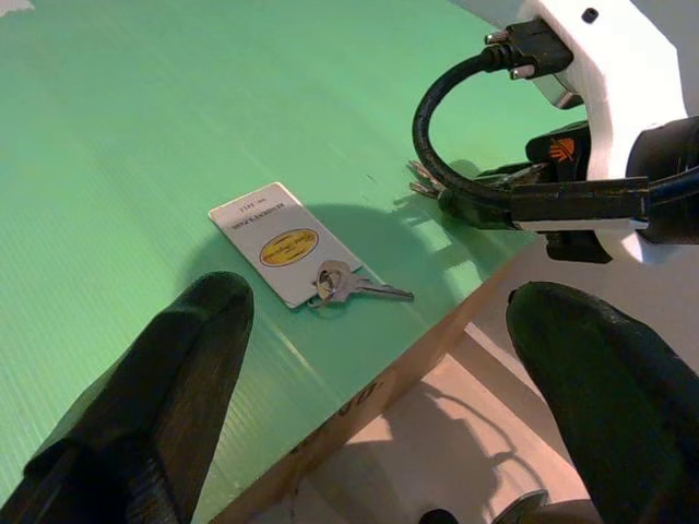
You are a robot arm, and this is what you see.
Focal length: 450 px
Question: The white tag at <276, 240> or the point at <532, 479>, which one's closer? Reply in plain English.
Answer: That would be the white tag at <276, 240>.

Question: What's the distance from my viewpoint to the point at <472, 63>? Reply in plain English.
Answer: Estimated at 160 millimetres.

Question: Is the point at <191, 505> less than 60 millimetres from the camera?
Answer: no

